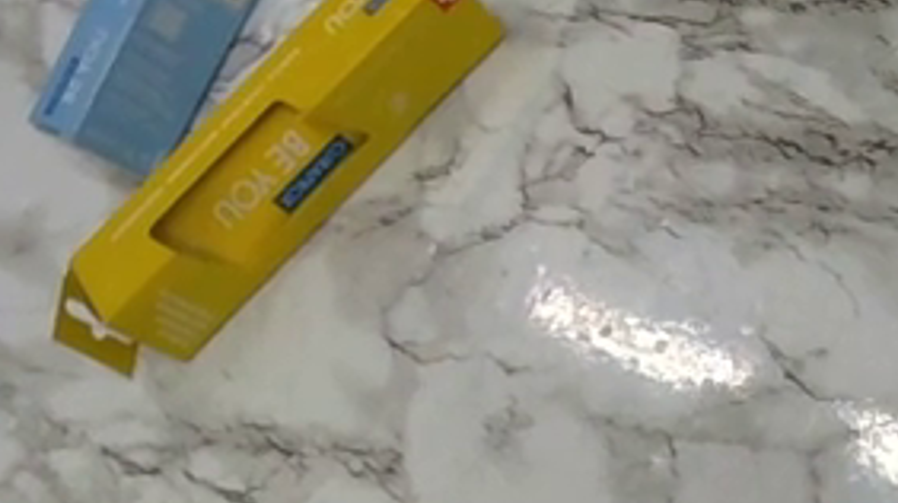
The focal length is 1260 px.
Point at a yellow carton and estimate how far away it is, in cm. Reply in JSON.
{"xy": [399, 33], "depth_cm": 38.8}
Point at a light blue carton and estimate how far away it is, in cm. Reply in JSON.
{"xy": [160, 23], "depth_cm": 44.1}
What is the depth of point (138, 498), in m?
0.427
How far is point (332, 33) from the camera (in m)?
0.395
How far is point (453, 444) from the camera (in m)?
0.382
